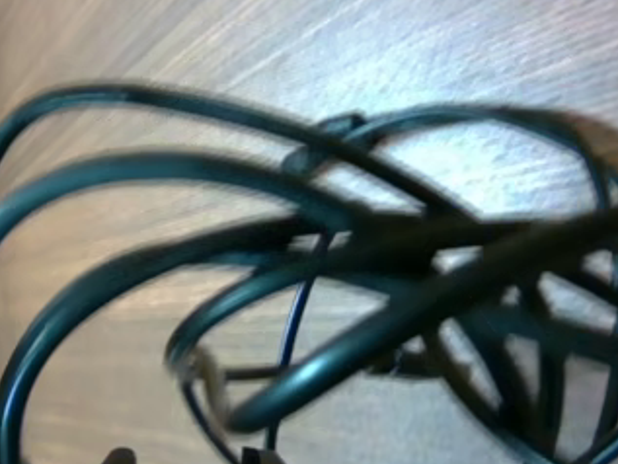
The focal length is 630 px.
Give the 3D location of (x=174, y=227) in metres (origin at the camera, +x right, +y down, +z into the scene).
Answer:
(-0.070, -0.003, 0.323)

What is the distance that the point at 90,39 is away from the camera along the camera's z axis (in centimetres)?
38.7

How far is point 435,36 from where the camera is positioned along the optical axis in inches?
8.13

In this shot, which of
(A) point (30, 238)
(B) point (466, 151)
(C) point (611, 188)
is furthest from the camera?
(A) point (30, 238)

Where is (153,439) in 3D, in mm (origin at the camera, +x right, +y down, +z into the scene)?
(-89, 119, 351)

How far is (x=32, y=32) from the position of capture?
1.521 ft

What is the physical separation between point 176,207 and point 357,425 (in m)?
0.146

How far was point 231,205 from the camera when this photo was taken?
286 mm

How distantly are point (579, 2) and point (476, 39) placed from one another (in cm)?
2.9

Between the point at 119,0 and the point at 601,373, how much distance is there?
30.8 centimetres

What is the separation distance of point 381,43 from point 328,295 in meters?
0.092

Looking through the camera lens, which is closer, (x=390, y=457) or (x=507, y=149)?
(x=507, y=149)

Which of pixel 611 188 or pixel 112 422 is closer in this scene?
pixel 611 188

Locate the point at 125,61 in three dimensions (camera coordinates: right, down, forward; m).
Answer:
(-0.106, -0.099, 0.355)

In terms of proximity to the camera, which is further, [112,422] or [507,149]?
[112,422]

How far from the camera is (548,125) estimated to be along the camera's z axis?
0.182 metres

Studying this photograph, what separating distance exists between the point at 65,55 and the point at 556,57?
1.125 feet

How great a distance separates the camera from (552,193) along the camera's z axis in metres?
0.183

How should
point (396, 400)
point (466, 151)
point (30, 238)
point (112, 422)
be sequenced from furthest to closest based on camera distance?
point (30, 238), point (112, 422), point (396, 400), point (466, 151)

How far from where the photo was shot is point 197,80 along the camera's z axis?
0.991ft

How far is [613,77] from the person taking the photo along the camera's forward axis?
17.1 cm

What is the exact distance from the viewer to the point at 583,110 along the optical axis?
0.579 ft

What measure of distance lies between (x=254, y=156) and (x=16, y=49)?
0.331m
